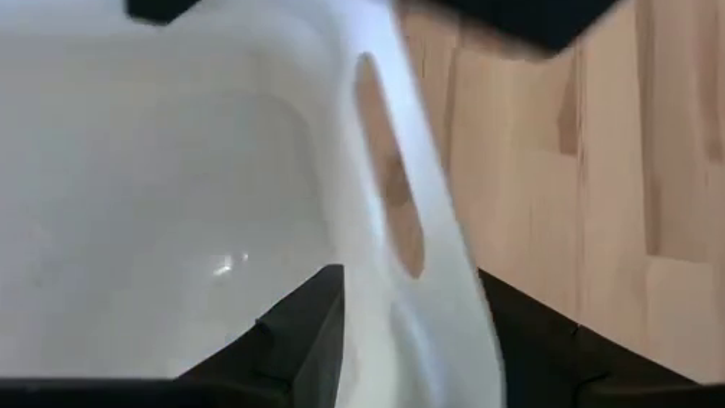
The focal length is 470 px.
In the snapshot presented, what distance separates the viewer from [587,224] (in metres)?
0.291

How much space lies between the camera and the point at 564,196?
0.296m

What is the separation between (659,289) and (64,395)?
1.063 ft

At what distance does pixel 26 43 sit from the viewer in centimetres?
29.3

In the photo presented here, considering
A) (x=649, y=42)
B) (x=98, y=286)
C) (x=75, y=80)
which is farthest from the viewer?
(x=649, y=42)

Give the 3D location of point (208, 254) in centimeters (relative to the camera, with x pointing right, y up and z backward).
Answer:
(-9.0, -2.9, -27.2)

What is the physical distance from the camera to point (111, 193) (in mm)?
273

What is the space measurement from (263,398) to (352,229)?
0.235 metres

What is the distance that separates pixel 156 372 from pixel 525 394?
0.752 feet

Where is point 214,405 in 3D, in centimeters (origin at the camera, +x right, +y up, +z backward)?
(-1.1, -1.5, -3.4)

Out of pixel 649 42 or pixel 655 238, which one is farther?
pixel 649 42

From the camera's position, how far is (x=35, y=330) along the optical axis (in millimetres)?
248

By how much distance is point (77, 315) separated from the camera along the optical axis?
254 millimetres

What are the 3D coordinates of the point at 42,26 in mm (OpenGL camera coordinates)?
(-205, 113, -298)

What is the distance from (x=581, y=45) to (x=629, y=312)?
0.188 meters

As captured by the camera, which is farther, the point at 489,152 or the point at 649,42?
the point at 649,42

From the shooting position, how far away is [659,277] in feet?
0.935

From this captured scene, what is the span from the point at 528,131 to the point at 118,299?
0.883 feet

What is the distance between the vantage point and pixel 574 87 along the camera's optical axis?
32.2 centimetres

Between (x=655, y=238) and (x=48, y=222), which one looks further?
(x=655, y=238)

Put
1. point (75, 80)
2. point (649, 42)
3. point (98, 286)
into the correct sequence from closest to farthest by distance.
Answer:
point (98, 286) → point (75, 80) → point (649, 42)

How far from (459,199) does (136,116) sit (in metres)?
0.205

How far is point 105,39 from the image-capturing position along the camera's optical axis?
0.979 feet
